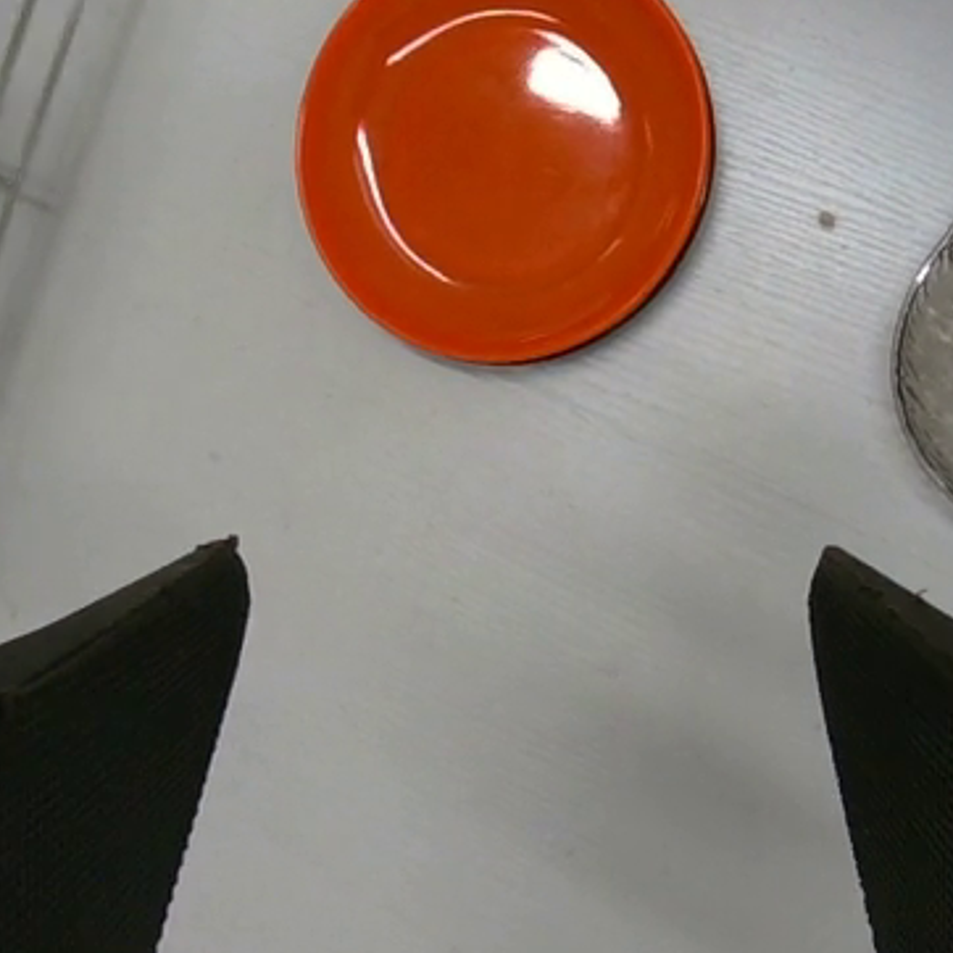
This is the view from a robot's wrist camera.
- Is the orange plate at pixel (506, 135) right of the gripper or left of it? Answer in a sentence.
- It's left for the orange plate.
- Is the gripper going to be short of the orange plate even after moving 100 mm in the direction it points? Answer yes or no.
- Yes
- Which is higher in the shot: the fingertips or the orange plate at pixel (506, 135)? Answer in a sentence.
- In the shot, the orange plate at pixel (506, 135) appears higher than the fingertips.
